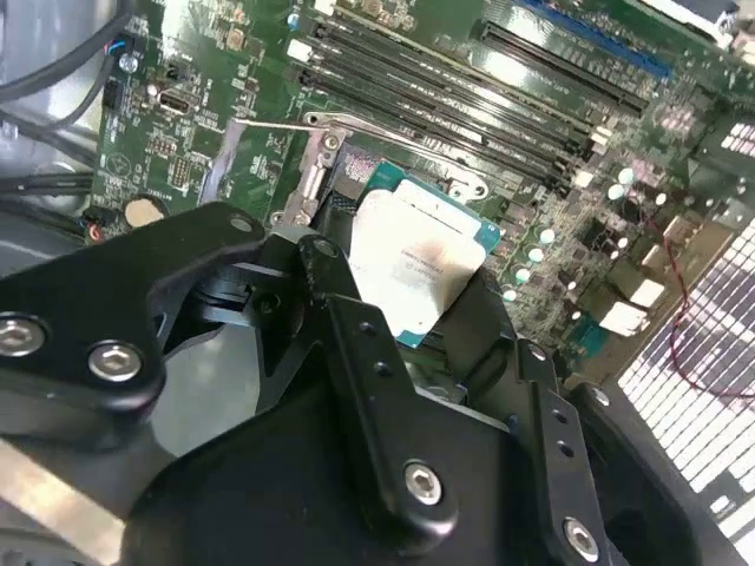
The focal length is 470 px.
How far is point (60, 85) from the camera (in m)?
0.23
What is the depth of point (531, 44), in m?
0.21
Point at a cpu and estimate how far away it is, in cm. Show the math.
Pixel: (419, 252)
Endpoints: (353, 226), (460, 291)
Apparent size = √((460 − 353)² + (291 − 226)²) = 125 px
Actual size ≈ 4.1 cm
Distance from the camera = focal length × actual size / apparent size = 470 × 4.1 / 125 = 15.4 cm
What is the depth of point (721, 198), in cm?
23.5
